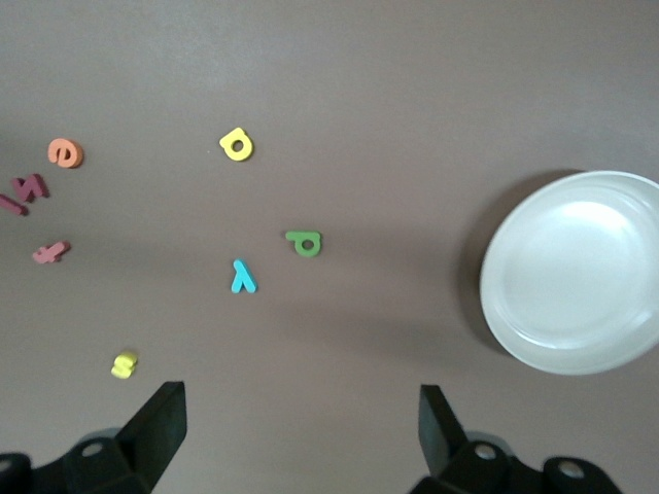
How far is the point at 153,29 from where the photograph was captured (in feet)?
1.106

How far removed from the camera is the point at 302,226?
380mm

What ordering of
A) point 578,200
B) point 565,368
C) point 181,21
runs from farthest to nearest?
point 565,368
point 578,200
point 181,21

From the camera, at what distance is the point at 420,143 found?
360 mm

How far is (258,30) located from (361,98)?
104mm

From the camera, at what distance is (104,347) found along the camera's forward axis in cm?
41.4

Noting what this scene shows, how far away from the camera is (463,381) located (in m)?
0.421

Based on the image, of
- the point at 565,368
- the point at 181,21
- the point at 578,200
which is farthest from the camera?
the point at 565,368

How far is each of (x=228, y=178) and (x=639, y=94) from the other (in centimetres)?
37.5

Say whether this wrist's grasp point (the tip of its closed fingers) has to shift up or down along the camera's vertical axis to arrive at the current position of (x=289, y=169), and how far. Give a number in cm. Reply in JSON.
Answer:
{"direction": "up", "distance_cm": 13.3}

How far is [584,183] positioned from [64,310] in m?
0.516

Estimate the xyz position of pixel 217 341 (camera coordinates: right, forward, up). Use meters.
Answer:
(-0.118, 0.411, -0.096)

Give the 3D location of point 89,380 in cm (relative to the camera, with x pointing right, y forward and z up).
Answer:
(-26.1, 42.4, -14.2)

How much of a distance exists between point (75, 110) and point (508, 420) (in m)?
0.531

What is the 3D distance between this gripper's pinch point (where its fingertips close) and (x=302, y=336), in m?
0.248

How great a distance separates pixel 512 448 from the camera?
441 millimetres

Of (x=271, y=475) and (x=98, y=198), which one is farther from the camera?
(x=271, y=475)

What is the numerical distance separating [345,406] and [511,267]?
225 mm

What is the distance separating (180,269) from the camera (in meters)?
0.392

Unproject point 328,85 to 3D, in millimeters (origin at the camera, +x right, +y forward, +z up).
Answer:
(-3, 348, 143)

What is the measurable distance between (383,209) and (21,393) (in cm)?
43.5

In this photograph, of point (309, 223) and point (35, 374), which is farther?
point (35, 374)

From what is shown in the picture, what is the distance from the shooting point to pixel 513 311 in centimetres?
39.3

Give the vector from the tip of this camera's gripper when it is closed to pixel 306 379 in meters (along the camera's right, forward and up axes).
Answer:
(-0.017, 0.258, -0.079)

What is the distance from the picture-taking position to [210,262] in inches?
15.36

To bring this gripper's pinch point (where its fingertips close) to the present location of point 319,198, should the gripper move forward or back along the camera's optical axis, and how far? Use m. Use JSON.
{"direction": "forward", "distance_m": 0.209}

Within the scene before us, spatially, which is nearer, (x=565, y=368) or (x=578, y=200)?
(x=578, y=200)
